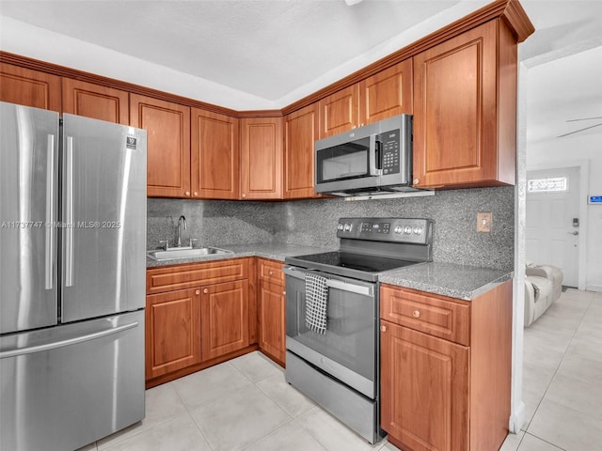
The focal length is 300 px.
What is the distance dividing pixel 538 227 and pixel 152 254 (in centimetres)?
615

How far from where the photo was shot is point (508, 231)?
5.46ft

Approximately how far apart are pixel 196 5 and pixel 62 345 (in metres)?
2.10

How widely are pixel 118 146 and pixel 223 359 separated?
181 cm

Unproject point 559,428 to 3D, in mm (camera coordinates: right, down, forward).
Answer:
(1491, 1176, 1726)

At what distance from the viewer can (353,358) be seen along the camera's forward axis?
66.1 inches

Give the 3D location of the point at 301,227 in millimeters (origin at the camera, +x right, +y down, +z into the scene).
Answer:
(5, 25, 3137)

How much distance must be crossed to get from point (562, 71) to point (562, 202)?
10.1 feet

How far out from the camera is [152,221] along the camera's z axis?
2652 millimetres

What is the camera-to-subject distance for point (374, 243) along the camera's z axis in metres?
2.29

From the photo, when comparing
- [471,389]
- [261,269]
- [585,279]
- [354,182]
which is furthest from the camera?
[585,279]

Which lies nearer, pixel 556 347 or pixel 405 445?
pixel 405 445

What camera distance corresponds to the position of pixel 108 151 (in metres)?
1.61

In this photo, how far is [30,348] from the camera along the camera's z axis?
1.41 metres

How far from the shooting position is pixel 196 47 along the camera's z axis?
93.7 inches

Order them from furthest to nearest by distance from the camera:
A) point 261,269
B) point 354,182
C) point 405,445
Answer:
1. point 261,269
2. point 354,182
3. point 405,445

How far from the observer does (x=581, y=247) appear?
4809 mm

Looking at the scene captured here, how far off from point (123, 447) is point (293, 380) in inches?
40.8

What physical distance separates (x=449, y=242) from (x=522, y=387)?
48.9 inches

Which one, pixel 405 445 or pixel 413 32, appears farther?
pixel 413 32

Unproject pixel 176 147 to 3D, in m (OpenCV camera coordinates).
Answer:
(-1.03, -0.64, 2.46)

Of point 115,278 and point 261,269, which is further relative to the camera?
point 261,269

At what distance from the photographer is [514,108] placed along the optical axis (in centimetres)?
163
